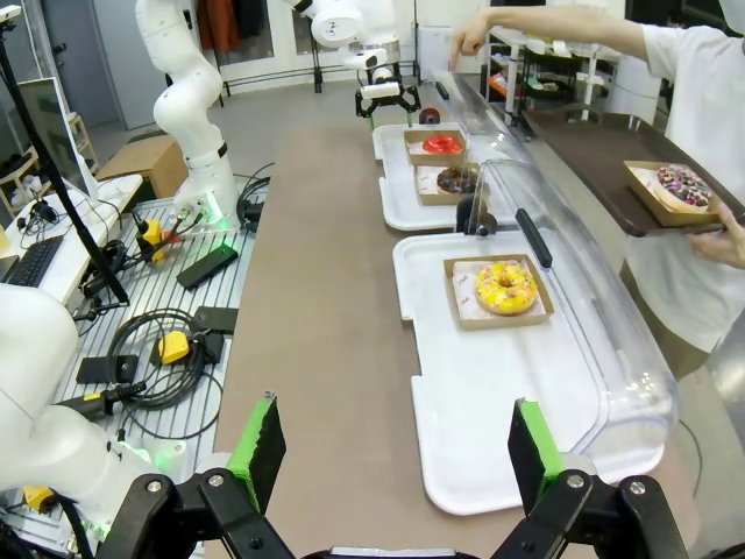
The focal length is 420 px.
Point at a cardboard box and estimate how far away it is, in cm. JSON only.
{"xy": [154, 157], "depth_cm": 242.9}
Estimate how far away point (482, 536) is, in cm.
39.3
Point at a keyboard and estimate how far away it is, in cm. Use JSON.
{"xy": [27, 274], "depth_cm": 87.0}
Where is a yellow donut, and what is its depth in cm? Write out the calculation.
Position in the image: (505, 285)
Endpoints: (476, 288), (537, 288)
Size in pixels = 537 - 476 = 61 px
Actual size ≈ 9.3 cm
Distance from the camera = focal length · actual size / size in pixels = 420 · 9.3 / 61 = 64.0 cm
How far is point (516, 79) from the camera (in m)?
2.920
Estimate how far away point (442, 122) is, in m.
1.064
